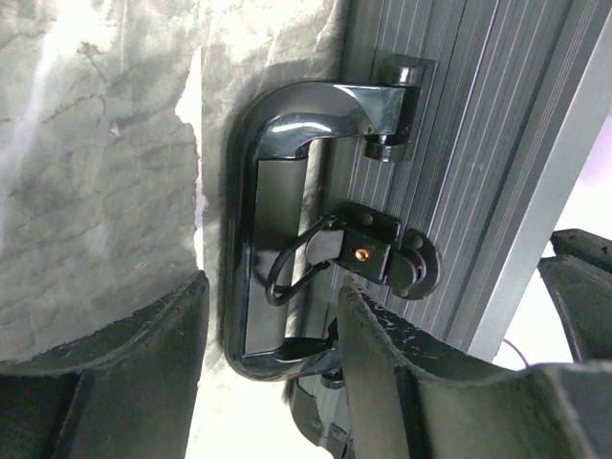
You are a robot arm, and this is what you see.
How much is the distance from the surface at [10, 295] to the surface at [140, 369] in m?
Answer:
About 0.045 m.
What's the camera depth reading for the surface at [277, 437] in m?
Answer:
About 0.293 m.
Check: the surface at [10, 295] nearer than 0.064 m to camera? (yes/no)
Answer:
No.
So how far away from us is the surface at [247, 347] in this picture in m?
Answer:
About 0.174 m.
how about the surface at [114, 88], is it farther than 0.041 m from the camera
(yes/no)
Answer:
Yes.
